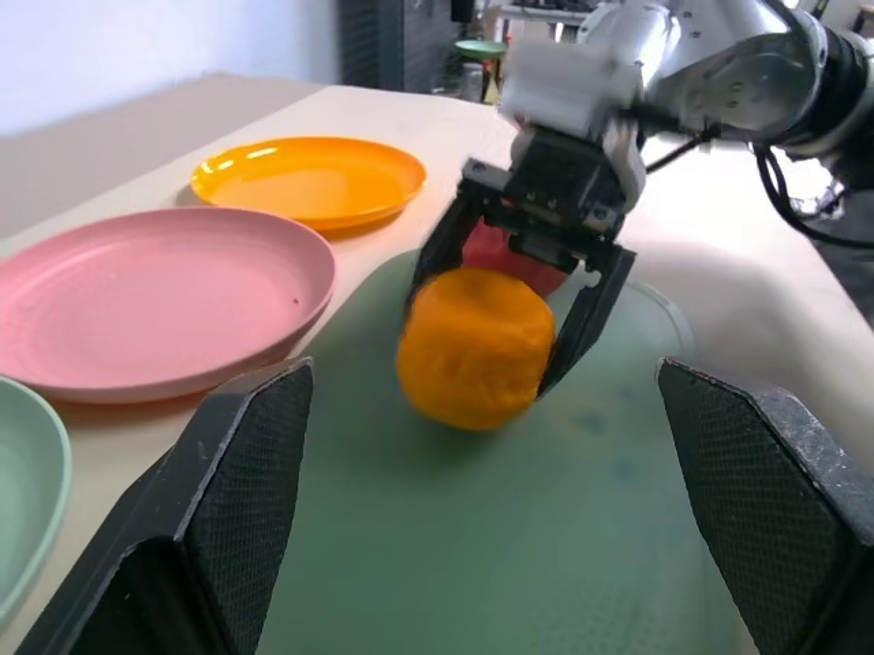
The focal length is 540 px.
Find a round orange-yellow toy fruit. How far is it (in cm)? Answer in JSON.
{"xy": [478, 337], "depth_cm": 20.8}
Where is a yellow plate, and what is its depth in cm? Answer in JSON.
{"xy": [329, 183], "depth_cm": 48.2}
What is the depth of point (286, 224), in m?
0.362
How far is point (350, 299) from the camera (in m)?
0.332
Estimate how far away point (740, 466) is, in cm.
7.5
